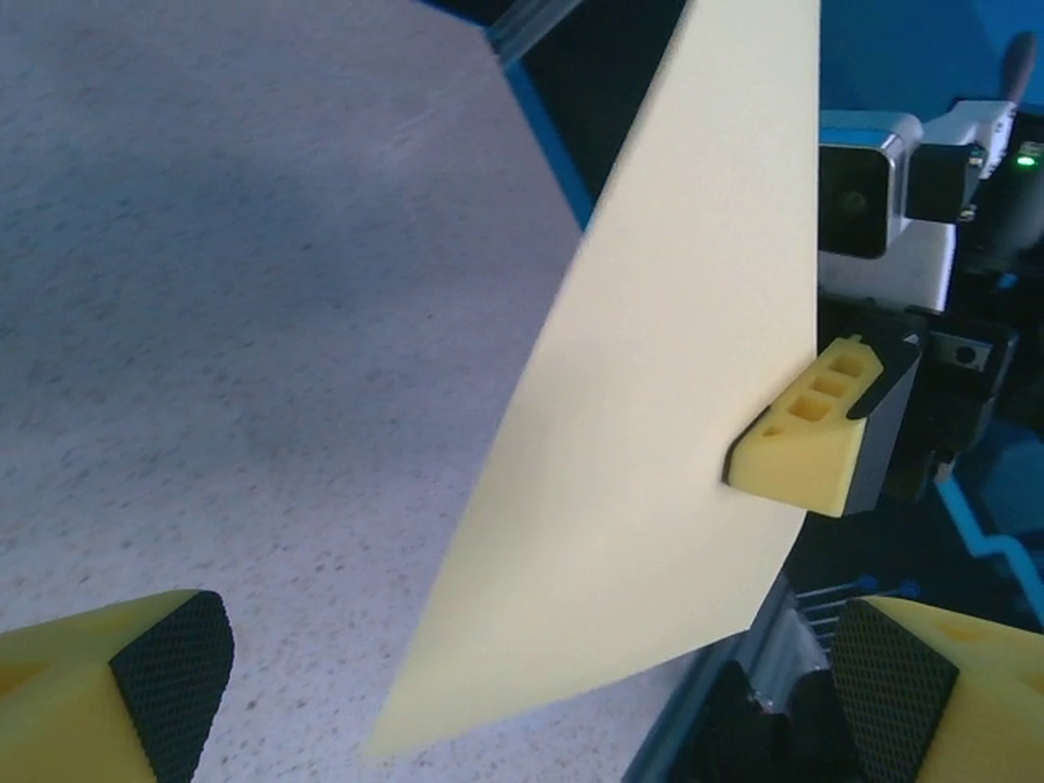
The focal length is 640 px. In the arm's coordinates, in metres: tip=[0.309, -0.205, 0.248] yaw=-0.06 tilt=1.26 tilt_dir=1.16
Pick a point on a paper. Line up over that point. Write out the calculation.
Paper: pixel (653, 408)
Where the gripper would land: (47, 749)
Gap right in the image ~ 0.039 m
Gap up in the image ~ 0.057 m
Image right, in the arm's axes = (cos(yaw), sin(yaw)) = (cos(-0.06), sin(-0.06)) = (0.998, -0.060)
Image up, in the arm's axes = (-sin(yaw), cos(yaw)) = (0.060, 0.998)
Move = gap right * image right + gap up * image up = 0.039 * (0.998, -0.060) + 0.057 * (0.060, 0.998) = (0.042, 0.055) m
Goal = tip + move = (0.309, -0.205) + (0.042, 0.055) = (0.351, -0.150) m
Distance to move = sqrt(0.042**2 + 0.055**2) = 0.069 m
Already lined up (within 0.02 m)? 0.069 >= 0.02, so no
